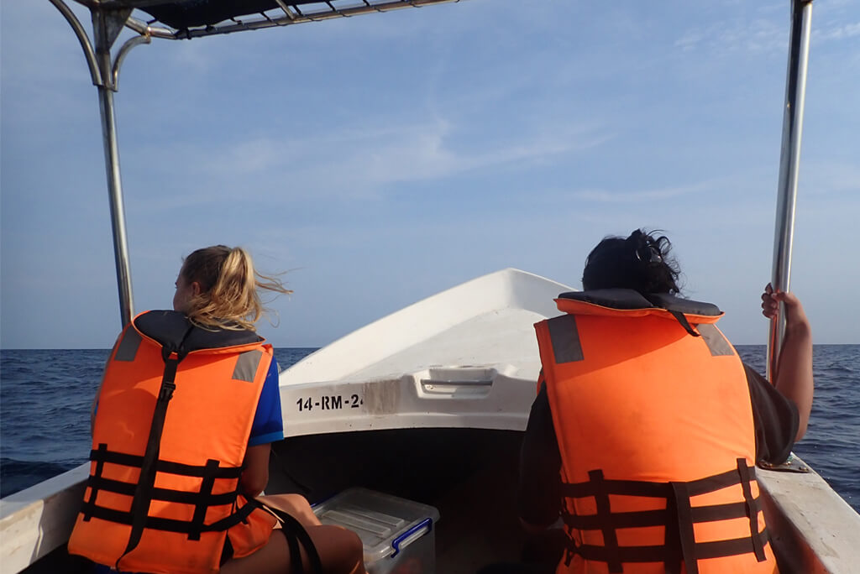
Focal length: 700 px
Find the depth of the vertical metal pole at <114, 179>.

2256 millimetres.

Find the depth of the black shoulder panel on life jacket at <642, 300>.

1393 millimetres.

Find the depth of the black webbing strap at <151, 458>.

1444 millimetres.

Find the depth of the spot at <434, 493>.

3156 millimetres.

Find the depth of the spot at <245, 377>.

1532 millimetres.

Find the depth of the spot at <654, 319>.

1432 millimetres.

